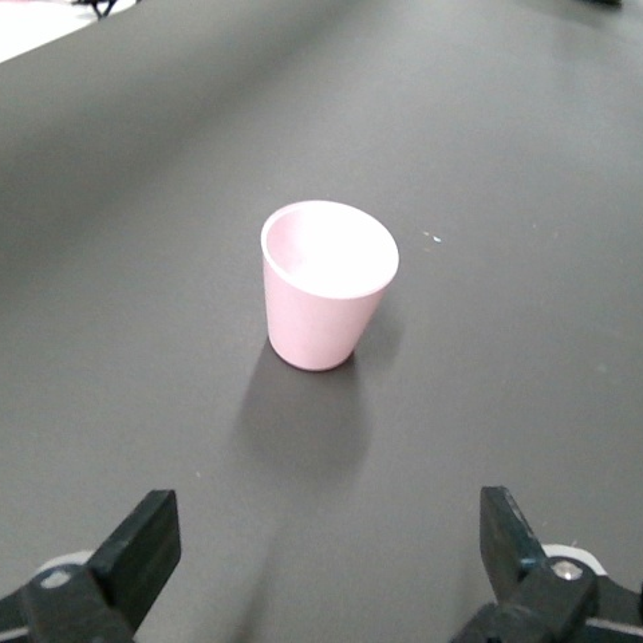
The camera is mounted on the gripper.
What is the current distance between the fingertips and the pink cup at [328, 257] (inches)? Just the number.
7.5

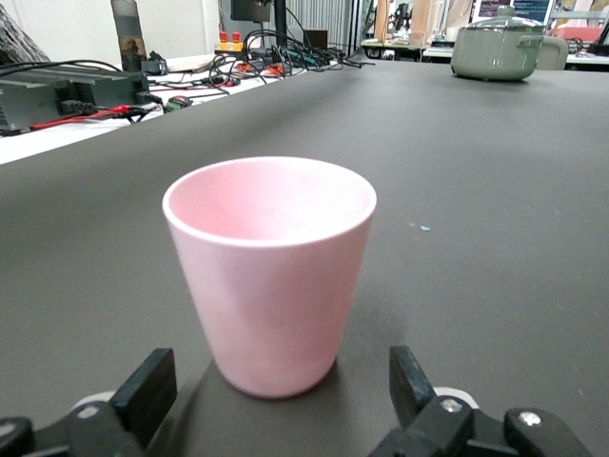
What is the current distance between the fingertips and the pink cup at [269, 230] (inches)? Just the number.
2.5

